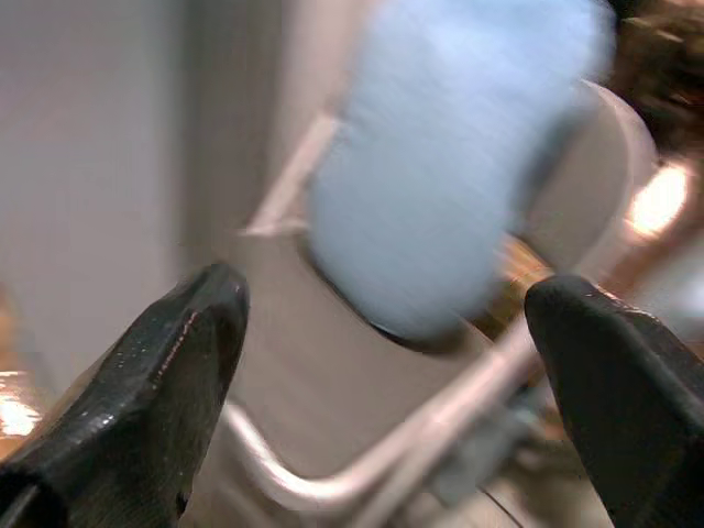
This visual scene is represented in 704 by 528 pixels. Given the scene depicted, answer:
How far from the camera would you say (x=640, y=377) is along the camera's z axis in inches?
2.58

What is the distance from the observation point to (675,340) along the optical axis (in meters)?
0.069

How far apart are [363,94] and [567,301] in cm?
53.3

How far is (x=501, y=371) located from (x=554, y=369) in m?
0.430

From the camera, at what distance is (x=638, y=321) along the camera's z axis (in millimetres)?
73

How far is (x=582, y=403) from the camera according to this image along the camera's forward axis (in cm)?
8.1

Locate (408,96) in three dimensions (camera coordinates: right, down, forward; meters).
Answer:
(0.063, -0.196, 0.529)

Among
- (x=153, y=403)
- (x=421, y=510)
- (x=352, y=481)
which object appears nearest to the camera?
(x=153, y=403)

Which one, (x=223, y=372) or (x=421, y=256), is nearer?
(x=223, y=372)

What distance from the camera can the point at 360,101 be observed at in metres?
0.576

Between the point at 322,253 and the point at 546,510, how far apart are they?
690mm

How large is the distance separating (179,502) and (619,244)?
1.704 feet

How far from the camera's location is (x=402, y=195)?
541mm

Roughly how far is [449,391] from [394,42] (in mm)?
430

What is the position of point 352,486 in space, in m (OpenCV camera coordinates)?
(-0.003, 0.220, 0.429)

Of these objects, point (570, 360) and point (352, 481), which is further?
point (352, 481)

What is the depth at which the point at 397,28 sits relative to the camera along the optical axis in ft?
1.767

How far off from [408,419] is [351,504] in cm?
10.9

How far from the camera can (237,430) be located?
437 mm

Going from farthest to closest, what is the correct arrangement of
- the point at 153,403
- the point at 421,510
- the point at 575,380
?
the point at 421,510, the point at 575,380, the point at 153,403

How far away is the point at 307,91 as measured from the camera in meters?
0.855

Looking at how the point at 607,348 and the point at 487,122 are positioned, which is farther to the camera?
the point at 487,122

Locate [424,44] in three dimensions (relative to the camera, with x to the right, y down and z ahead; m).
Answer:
(0.080, -0.254, 0.518)
